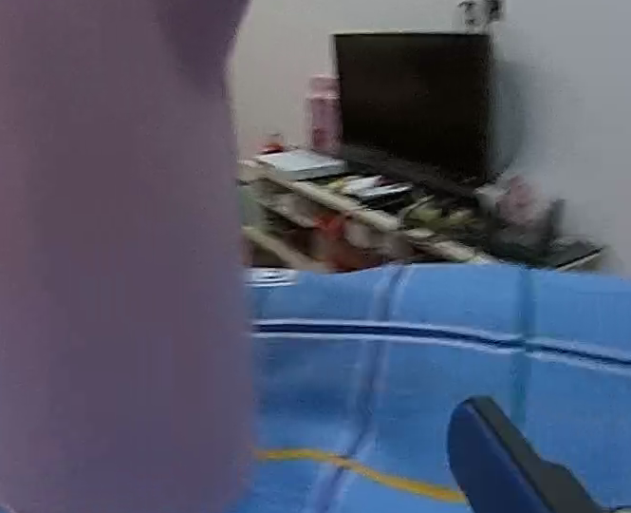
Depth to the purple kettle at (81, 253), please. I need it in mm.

169 millimetres.

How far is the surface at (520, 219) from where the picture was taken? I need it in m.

1.501 metres.

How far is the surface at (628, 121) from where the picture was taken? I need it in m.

1.327 metres.

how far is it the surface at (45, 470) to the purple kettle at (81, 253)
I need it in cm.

9.1 centimetres.

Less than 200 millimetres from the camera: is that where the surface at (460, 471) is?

Yes.

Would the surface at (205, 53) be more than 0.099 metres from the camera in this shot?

Yes.

